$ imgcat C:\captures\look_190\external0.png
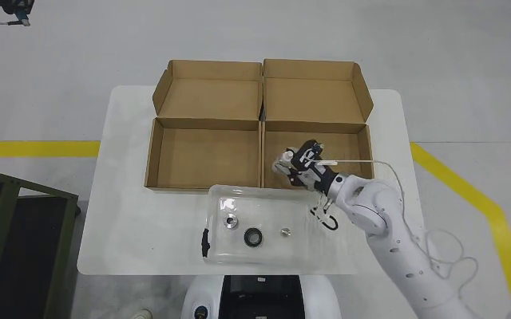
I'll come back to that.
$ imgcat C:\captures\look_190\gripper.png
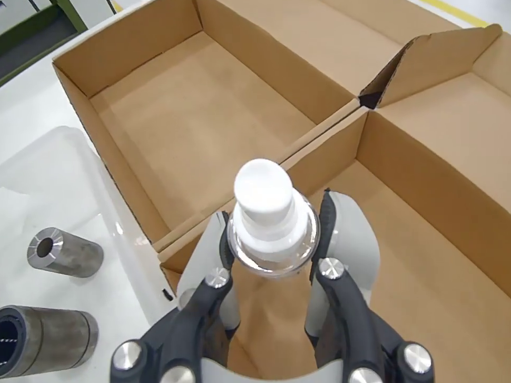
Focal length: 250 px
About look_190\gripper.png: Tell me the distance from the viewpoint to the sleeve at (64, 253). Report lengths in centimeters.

21.7 cm.

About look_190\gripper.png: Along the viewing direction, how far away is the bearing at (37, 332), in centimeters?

17.5 cm.

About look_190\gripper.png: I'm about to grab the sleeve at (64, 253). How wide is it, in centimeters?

3.8 cm.

